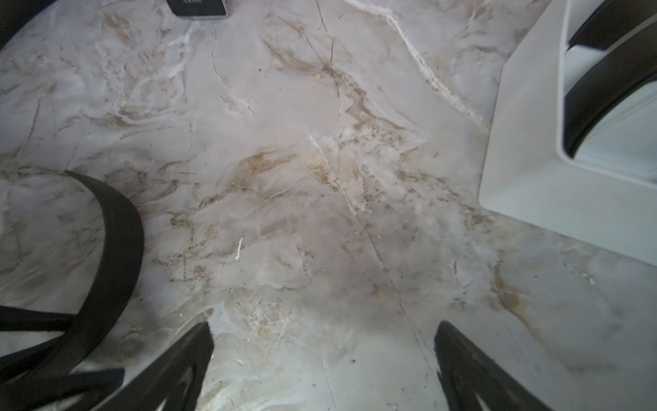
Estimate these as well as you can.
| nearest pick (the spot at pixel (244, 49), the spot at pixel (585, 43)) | The spot at pixel (585, 43). |
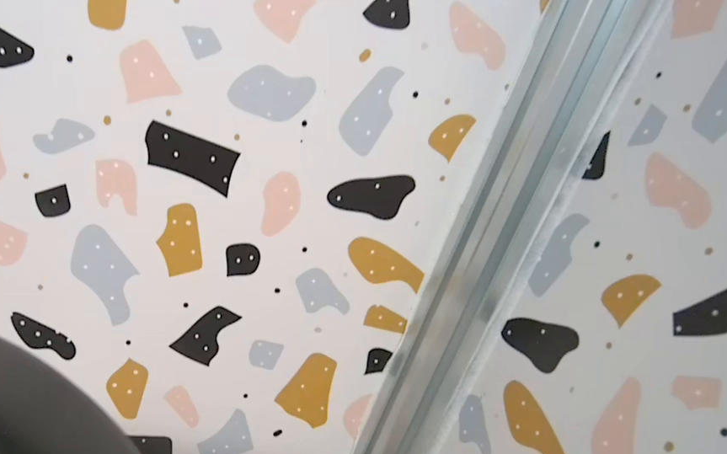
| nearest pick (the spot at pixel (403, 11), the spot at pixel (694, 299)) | The spot at pixel (694, 299). |
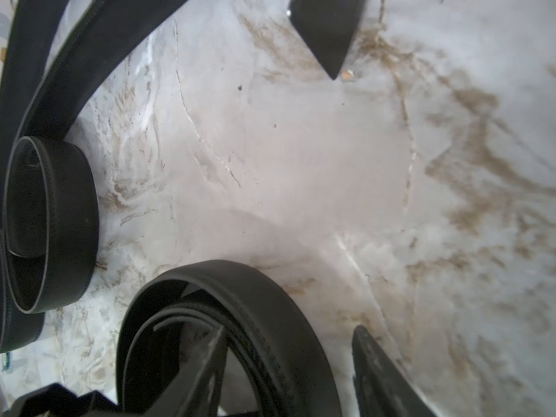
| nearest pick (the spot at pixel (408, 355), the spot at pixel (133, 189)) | The spot at pixel (408, 355). |
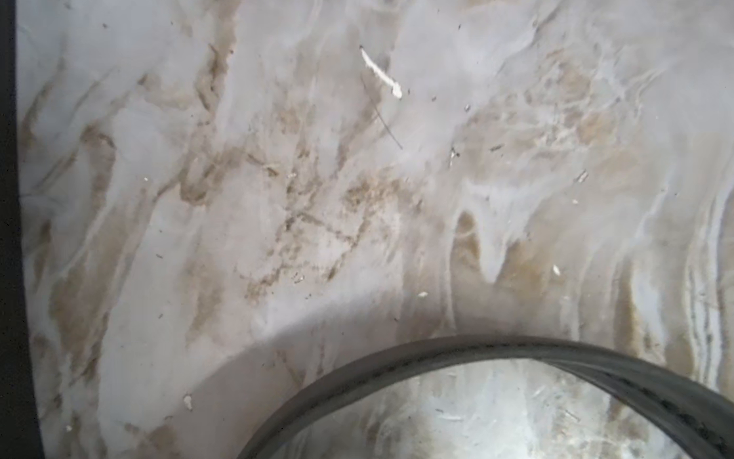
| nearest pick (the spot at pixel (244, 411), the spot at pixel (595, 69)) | The spot at pixel (244, 411). |
